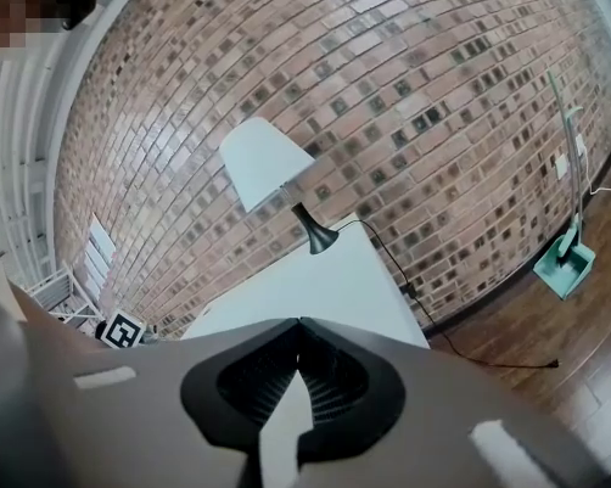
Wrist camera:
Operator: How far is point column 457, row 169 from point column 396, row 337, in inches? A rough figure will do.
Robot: 23 in.
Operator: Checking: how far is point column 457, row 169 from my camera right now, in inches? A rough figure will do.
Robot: 18 in.
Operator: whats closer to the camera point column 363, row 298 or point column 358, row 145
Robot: Point column 363, row 298.
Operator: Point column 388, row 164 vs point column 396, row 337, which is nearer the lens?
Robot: Point column 396, row 337.
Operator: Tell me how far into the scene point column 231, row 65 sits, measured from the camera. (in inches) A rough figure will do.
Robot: 16 in.
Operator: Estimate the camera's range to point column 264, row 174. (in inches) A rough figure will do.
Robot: 14 in.
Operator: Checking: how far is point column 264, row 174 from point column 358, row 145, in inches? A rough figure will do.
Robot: 12 in.
